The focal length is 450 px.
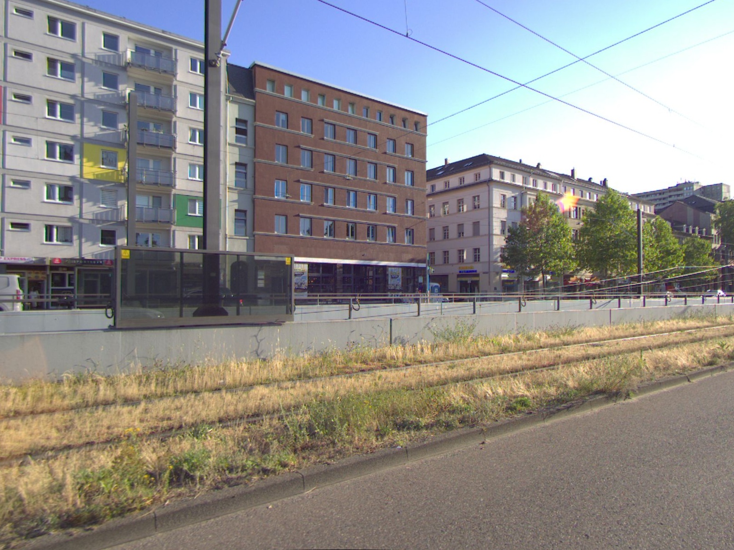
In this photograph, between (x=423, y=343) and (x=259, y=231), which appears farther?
(x=259, y=231)

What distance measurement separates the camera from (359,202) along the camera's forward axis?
46175mm

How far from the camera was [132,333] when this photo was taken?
6.84 metres

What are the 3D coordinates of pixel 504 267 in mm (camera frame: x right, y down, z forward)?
(18080, -884, 60668)

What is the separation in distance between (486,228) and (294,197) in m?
28.4

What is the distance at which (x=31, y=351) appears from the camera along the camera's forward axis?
6053mm

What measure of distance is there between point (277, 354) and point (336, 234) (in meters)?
36.6

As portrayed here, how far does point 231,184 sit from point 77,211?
1188 centimetres

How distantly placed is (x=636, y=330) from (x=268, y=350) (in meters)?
11.8

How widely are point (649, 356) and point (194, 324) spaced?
818 cm

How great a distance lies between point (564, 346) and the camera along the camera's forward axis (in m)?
10.4

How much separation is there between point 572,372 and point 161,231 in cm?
3462

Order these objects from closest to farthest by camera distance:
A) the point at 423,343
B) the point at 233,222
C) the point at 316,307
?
the point at 423,343 < the point at 316,307 < the point at 233,222

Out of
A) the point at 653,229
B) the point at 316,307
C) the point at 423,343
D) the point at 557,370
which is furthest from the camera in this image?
the point at 653,229

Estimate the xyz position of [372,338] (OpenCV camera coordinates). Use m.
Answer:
(0.12, 1.30, 9.71)

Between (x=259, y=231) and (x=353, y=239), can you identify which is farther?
(x=353, y=239)

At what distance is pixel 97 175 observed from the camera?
32045 millimetres

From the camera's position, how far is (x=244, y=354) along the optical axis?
7858mm

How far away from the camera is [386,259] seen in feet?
159

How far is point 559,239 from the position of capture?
55725 mm

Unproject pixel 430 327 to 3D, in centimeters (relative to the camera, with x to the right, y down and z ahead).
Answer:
(148, 119, 1079)

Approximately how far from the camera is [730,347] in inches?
368

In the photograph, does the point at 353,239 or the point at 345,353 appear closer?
the point at 345,353
